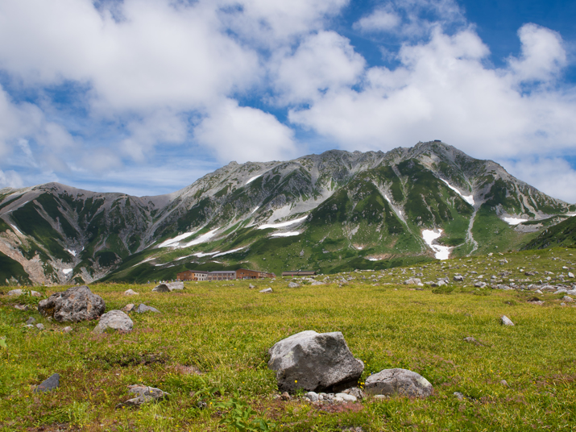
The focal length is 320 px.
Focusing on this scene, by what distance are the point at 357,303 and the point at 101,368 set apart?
586 inches

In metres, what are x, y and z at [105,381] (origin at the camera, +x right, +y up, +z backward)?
(-5.11, -4.87, -9.90)

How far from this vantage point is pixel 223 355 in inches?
446

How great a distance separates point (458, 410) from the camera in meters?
7.52

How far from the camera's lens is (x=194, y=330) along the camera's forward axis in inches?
577

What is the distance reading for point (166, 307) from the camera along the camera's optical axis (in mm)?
20430

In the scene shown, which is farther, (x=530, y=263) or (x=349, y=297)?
(x=530, y=263)

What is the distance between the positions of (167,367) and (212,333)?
10.9 ft

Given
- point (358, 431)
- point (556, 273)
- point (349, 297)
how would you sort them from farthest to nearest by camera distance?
point (556, 273) > point (349, 297) > point (358, 431)

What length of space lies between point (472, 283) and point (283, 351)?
31.1 metres

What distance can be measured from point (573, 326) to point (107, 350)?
22243 mm

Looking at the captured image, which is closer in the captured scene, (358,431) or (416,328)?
(358,431)

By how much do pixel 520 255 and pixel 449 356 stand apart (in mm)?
42070

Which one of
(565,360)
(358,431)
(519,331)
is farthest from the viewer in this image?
(519,331)

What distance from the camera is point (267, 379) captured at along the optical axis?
9.78 meters

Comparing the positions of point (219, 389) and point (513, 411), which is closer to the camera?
point (513, 411)

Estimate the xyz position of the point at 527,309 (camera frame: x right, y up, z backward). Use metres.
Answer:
(16.73, -6.59, -19.91)

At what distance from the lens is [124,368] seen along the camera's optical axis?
10908 millimetres

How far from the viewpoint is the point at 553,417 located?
6.94 m

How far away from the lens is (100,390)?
9.33 metres

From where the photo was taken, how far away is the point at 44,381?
9541 millimetres

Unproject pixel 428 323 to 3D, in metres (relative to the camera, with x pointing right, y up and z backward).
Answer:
(7.73, -5.94, -16.25)

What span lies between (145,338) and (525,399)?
43.6 ft
